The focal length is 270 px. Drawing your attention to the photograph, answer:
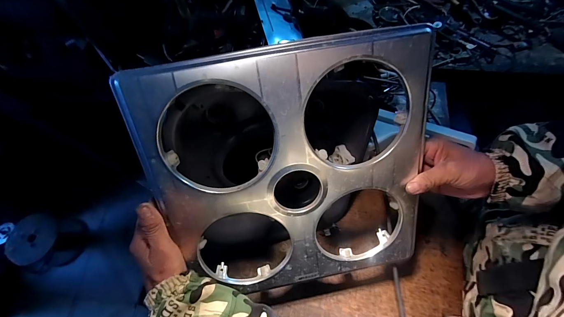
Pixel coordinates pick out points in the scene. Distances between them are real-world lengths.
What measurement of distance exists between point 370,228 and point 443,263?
150mm

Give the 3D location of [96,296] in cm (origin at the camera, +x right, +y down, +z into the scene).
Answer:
(-83.8, 62.0, 123.1)

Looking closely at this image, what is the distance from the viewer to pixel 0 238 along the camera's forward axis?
4.021 feet

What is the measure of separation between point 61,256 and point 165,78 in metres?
1.437

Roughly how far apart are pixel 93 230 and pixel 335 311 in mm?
1327

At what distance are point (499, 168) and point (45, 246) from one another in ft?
5.112

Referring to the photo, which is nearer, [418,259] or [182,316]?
[182,316]

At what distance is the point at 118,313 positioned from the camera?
3.980 feet

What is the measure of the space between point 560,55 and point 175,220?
0.985 m

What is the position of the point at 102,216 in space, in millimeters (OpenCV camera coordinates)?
(-915, 297, 1391)

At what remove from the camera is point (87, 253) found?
1.315 m

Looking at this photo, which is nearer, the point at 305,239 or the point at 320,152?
the point at 320,152

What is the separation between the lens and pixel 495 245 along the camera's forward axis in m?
0.398

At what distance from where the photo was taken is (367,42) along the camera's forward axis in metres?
0.300

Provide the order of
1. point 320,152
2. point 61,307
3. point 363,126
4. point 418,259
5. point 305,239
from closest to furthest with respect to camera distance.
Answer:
point 320,152 < point 305,239 < point 363,126 < point 418,259 < point 61,307

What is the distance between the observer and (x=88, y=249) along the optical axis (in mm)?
1319

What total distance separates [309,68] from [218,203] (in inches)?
7.96

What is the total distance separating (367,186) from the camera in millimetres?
374

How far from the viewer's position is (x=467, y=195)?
37.8 cm

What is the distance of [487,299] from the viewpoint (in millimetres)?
375

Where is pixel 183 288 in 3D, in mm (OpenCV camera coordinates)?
(-110, 146, 307)

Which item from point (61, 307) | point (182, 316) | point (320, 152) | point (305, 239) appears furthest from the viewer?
point (61, 307)
